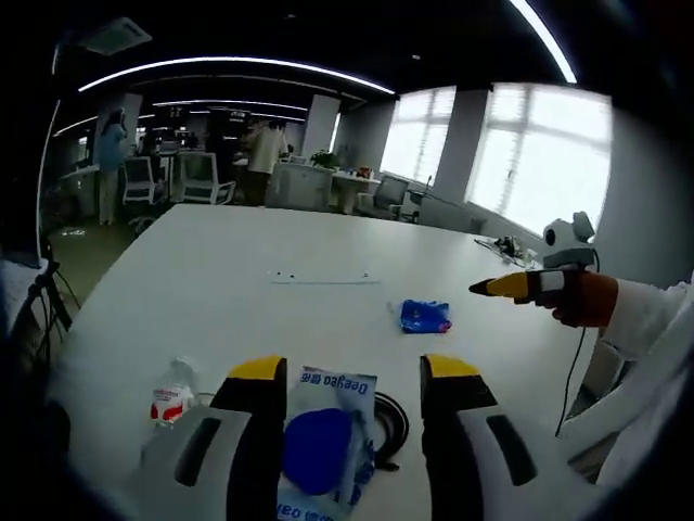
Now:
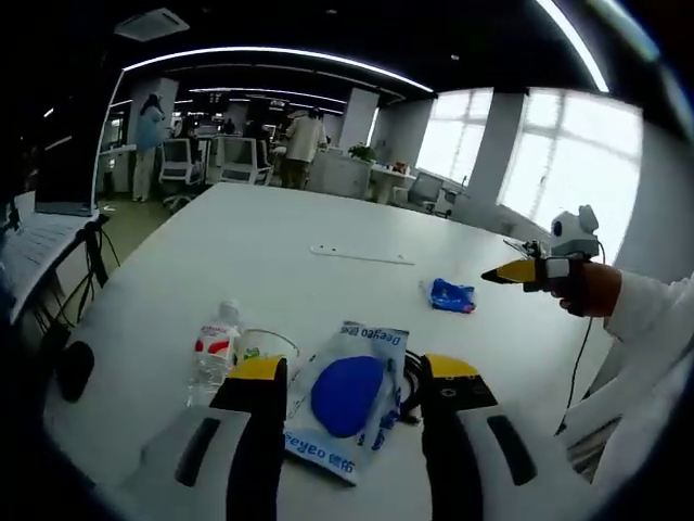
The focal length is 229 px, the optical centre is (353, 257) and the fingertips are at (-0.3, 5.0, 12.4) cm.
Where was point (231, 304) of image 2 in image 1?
[183, 359]
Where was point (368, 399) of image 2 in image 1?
[339, 455]
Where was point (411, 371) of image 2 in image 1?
[384, 413]
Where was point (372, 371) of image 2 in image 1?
[340, 425]
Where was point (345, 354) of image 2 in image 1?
[309, 407]
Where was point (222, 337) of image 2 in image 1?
[175, 401]
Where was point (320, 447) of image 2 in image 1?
[295, 506]
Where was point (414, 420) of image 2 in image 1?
[394, 466]
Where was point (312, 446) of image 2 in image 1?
[286, 506]
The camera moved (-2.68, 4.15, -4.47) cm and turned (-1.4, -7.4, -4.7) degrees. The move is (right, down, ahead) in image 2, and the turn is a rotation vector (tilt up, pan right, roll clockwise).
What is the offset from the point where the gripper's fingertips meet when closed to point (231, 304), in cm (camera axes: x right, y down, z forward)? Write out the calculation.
Match in image 1: (183, 359)
Lens distortion: too large to triangulate
Depth by eye ≈ 28.4 cm
Right of the camera ≈ -17.2 cm
Down from the camera ≈ 6.5 cm
From the fingertips = (right, down, depth) - fingertips = (-17.2, 6.5, 28.4) - (-0.3, 5.0, 12.4) = (-16.9, 1.5, 16.0) cm
Would closing now pinch that exact spot? no
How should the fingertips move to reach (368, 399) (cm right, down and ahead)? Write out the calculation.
Match in image 1: (339, 455)
Lens distortion: too large to triangulate
Depth by eye ≈ 22.3 cm
Right of the camera ≈ 1.6 cm
Down from the camera ≈ 16.1 cm
From the fingertips = (right, down, depth) - fingertips = (1.6, 16.1, 22.3) - (-0.3, 5.0, 12.4) = (1.9, 11.1, 9.9) cm
Would closing now pinch that exact spot? no
